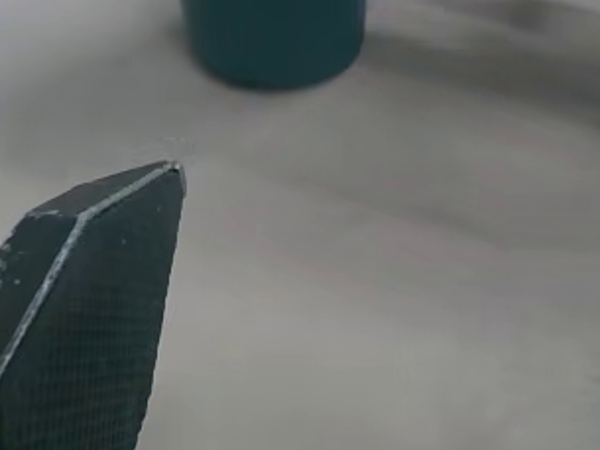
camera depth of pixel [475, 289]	8.9 in
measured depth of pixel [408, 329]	8.6 in
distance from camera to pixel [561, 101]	11.2 in
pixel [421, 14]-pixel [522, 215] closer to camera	Pixel [522, 215]
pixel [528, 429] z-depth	7.7 in
